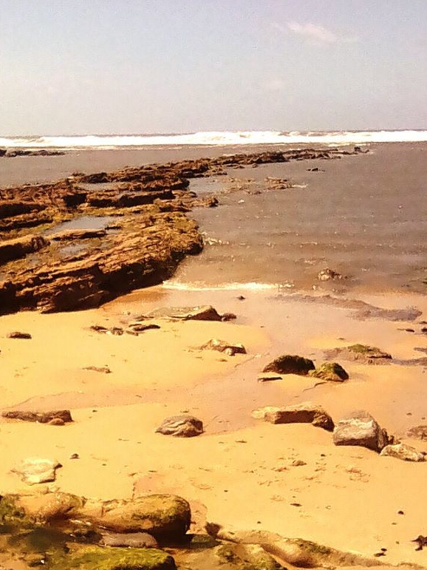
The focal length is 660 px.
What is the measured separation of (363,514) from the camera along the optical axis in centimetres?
667

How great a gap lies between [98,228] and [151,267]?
8508 mm

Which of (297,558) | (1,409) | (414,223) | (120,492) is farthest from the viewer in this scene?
(414,223)

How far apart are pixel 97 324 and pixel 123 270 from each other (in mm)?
4308

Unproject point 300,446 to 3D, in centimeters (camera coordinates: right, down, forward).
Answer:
(113, 210, 850)

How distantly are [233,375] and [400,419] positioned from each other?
3100 mm

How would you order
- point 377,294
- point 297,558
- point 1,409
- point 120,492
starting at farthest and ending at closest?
1. point 377,294
2. point 1,409
3. point 120,492
4. point 297,558

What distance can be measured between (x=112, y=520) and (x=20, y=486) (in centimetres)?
154

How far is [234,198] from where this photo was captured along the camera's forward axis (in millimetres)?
39166

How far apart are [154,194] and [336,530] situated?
107ft

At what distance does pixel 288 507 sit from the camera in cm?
685

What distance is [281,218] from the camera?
102ft

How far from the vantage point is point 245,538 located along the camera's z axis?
19.9 ft

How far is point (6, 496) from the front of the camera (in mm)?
6449

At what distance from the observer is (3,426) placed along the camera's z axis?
918 cm

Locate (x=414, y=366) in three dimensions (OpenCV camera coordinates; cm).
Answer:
(367, 148, 1191)

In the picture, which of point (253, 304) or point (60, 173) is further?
point (60, 173)

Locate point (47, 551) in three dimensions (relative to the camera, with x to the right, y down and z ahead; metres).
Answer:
(-1.39, 2.24, 5.45)

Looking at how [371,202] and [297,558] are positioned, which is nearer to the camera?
[297,558]

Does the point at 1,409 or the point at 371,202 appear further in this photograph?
the point at 371,202

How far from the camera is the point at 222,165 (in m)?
63.6

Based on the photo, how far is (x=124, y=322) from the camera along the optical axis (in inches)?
607

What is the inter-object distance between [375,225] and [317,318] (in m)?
14.1
